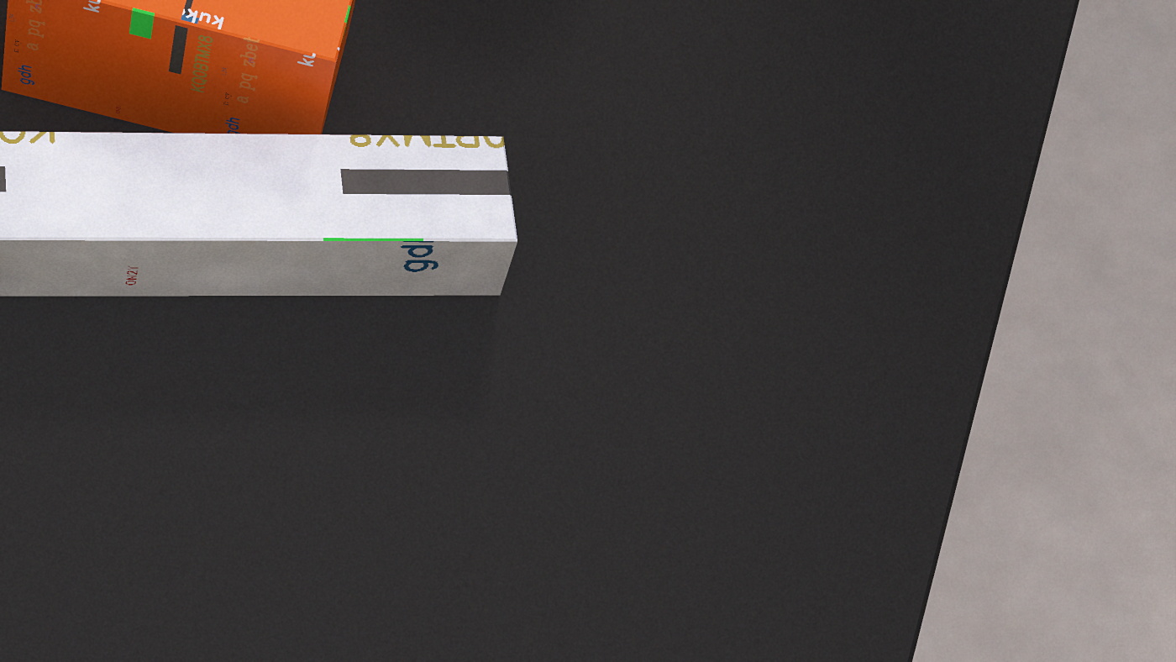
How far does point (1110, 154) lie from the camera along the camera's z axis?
208.9 cm

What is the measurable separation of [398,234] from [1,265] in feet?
0.465

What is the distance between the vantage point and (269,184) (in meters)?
1.153

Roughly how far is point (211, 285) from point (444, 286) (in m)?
0.087

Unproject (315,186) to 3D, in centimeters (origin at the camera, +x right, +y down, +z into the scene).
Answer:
(-9.9, -5.2, 115.7)

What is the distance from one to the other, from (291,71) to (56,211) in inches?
3.95

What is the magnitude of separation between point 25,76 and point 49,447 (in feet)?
0.498

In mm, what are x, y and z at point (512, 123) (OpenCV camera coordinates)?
(-29, -81, 1238)

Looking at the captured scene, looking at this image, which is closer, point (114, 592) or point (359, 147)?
point (114, 592)

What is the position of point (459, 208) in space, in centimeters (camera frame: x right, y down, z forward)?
(-4.7, -4.5, 116.4)

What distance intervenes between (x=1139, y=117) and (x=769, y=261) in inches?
36.98

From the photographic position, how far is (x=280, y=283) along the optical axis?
116.7 centimetres

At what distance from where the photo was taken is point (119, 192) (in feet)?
3.736

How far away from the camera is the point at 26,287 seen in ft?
3.766

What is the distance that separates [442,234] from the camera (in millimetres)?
1157

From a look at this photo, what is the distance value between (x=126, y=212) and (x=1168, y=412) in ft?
3.305

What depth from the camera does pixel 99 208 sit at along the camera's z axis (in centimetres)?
113.4

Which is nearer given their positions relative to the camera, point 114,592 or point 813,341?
point 114,592

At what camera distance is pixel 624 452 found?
116.9 centimetres

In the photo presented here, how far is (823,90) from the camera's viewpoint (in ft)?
4.188
